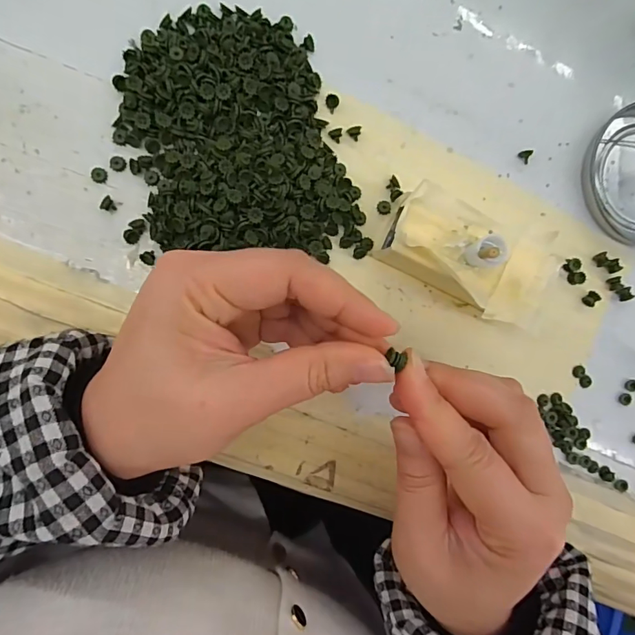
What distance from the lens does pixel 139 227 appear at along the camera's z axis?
226 mm

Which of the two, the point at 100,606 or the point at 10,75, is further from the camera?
the point at 10,75

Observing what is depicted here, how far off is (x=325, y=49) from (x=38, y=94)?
140 millimetres

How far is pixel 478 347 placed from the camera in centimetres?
25.3

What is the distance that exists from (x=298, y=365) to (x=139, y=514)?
8.1cm

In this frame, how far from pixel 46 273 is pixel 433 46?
22.7 cm

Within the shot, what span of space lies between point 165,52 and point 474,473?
0.750ft

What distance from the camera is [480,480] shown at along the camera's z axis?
161 millimetres

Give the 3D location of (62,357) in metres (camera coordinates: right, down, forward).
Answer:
(-0.096, 0.016, 0.174)

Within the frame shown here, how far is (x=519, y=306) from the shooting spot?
0.724 ft

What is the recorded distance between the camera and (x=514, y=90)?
0.26 metres

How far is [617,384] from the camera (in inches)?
10.48

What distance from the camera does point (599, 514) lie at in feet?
0.85

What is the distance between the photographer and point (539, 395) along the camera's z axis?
25.9 cm

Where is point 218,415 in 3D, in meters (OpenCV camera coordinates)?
(-0.035, 0.035, 0.160)

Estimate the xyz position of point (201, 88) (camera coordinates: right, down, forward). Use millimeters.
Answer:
(-54, -106, 219)

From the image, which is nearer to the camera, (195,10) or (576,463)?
(195,10)

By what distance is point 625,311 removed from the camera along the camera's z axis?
0.871 feet

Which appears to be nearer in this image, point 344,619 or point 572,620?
point 572,620

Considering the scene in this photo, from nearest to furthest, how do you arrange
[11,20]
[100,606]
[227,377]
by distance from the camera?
[227,377], [100,606], [11,20]

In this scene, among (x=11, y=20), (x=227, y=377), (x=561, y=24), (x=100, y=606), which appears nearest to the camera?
(x=227, y=377)

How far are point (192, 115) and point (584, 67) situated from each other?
21.7cm
